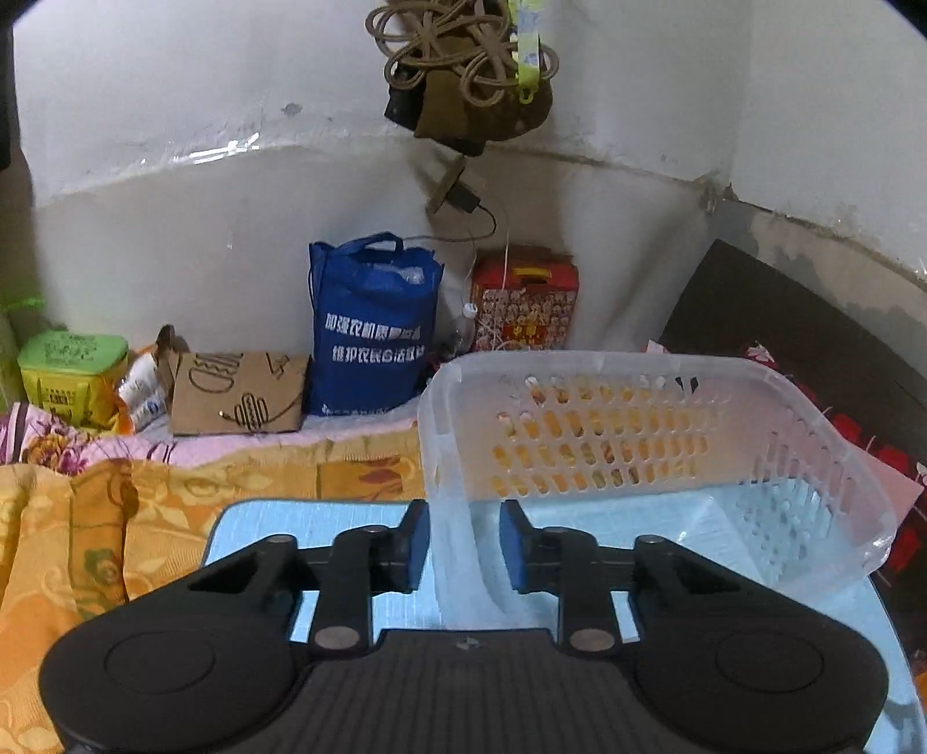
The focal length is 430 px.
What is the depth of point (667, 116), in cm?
81.5
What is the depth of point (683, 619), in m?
0.058
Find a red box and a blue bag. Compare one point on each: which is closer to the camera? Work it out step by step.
Red box: pixel (525, 308), depth ≈ 98.4 cm
Blue bag: pixel (371, 325), depth ≈ 77.9 cm
Depths: 77.9 < 98.4
Closer to the camera: blue bag
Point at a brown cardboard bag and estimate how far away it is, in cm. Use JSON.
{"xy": [238, 386], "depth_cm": 82.2}
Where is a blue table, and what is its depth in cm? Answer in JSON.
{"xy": [325, 522], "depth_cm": 29.3}
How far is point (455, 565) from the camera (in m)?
0.139
